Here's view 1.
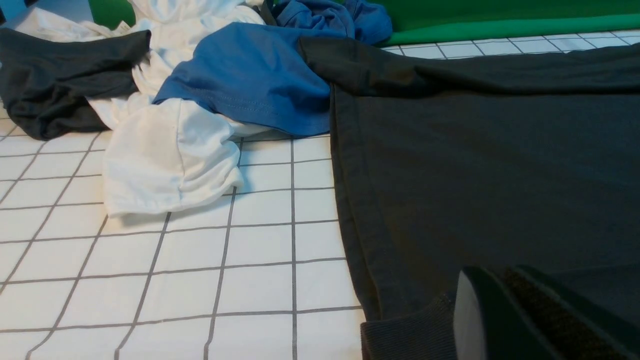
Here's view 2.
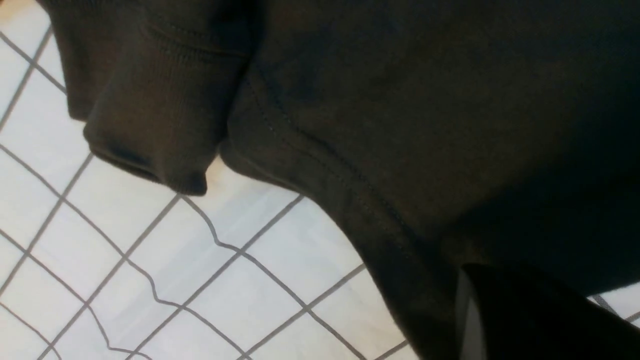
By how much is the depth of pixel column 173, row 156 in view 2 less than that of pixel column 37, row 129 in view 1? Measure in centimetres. 27.4 cm.
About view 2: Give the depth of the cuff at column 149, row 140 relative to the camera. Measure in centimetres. Around 16.3 cm.
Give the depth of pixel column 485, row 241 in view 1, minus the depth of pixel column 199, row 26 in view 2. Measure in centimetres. 16.9 cm.
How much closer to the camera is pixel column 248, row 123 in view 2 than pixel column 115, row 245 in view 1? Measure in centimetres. 16.6 cm.
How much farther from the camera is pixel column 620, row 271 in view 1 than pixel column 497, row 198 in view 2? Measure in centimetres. 13.6 cm.
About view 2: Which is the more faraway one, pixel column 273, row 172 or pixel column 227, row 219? Pixel column 227, row 219.
